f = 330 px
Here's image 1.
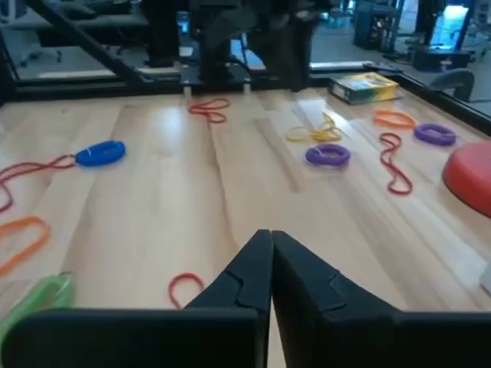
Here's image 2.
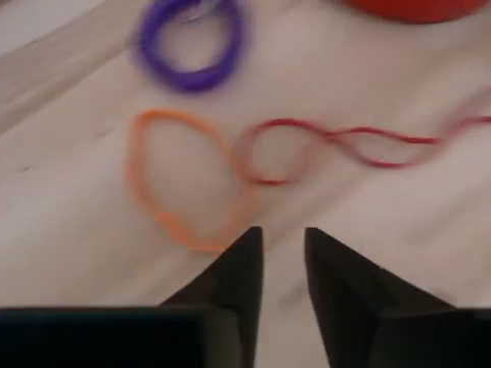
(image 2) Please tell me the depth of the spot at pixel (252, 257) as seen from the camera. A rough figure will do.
I'd say 8 centimeters.
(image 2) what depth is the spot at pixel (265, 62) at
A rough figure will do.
Approximately 16 centimeters.
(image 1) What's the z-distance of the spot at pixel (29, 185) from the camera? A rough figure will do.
Its depth is about 35 centimeters.
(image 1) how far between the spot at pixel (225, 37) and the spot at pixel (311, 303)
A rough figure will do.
About 31 centimeters apart.
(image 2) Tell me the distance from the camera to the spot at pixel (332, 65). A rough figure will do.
15 centimeters from the camera.
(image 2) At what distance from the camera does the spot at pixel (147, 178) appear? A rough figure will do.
I'd estimate 15 centimeters.
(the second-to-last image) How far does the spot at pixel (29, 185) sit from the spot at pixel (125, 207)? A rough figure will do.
Roughly 12 centimeters.
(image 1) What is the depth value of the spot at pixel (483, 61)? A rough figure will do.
I'd say 394 centimeters.
